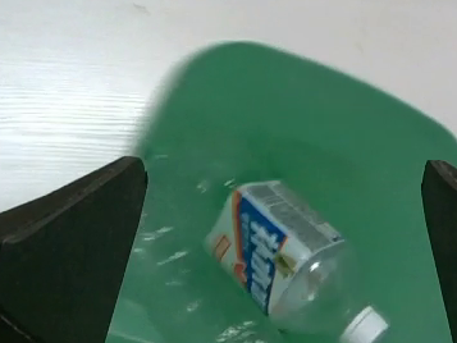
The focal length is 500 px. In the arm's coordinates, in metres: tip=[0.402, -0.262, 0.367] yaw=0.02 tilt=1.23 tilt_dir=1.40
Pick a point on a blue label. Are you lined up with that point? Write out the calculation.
Blue label: at (261, 236)
Spot straight below the gripper: (106, 233)
Error right in the image ≈ 0.076 m
Error up in the image ≈ -0.008 m
Image right, in the arm's axes = (cos(yaw), sin(yaw)) = (cos(0.02), sin(0.02)) = (1.000, 0.020)
Image up, in the arm's axes = (-sin(yaw), cos(yaw)) = (-0.020, 1.000)
Move = error right × image right + error up × image up = 0.076 × (1.000, 0.020) + (-0.008) × (-0.020, 1.000) = (0.076, -0.006) m
New position = tip + move = (0.402, -0.262) + (0.076, -0.006) = (0.478, -0.268) m
Length of the move = √(0.076² + (-0.006)²) = 0.076 m
Lined up (within 0.02 m)? 0.076 ≥ 0.02, so no
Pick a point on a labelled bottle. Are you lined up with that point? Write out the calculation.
Labelled bottle: at (289, 259)
Spot straight below the gripper: (106, 233)
Error right in the image ≈ 0.084 m
Error up in the image ≈ -0.023 m
Image right, in the arm's axes = (cos(yaw), sin(yaw)) = (cos(0.02), sin(0.02)) = (1.000, 0.020)
Image up, in the arm's axes = (-sin(yaw), cos(yaw)) = (-0.020, 1.000)
Move = error right × image right + error up × image up = 0.084 × (1.000, 0.020) + (-0.023) × (-0.020, 1.000) = (0.084, -0.021) m
New position = tip + move = (0.402, -0.262) + (0.084, -0.021) = (0.486, -0.283) m
Length of the move = √(0.084² + (-0.021)²) = 0.087 m
Lined up (within 0.02 m)? 0.087 ≥ 0.02, so no
